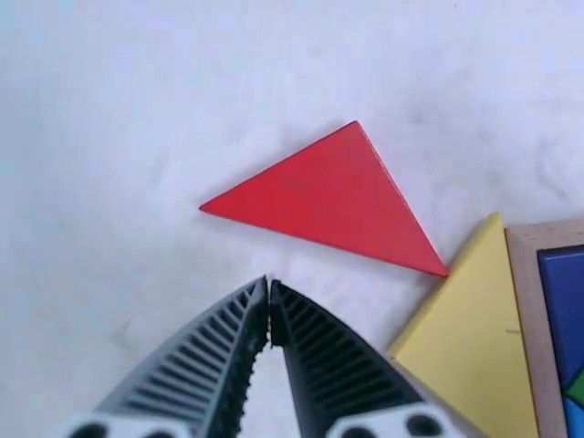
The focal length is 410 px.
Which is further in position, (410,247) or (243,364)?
(410,247)

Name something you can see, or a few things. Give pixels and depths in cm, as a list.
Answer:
- yellow triangle (474, 357): 14.8 cm
- red triangle (328, 205): 15.3 cm

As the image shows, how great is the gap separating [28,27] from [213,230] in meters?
0.112

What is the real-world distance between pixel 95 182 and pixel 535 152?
0.571 feet

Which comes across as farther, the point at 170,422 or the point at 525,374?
the point at 525,374

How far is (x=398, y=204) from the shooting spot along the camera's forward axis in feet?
0.501

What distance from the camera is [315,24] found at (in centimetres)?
16.9

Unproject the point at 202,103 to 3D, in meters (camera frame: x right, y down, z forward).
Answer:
(-0.036, -0.047, 0.164)

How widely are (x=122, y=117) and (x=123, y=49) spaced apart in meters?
0.028

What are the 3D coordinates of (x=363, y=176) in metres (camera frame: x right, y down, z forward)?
(0.027, -0.017, 0.154)

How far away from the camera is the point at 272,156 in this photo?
6.40 inches

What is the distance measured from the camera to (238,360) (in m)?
0.096

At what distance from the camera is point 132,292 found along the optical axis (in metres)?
0.156

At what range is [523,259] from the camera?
0.509ft

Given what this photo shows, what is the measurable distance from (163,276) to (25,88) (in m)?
0.094

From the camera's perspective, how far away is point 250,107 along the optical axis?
165 mm

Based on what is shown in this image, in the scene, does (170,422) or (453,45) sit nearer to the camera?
(170,422)

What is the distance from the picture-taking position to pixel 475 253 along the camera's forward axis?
15.2 centimetres
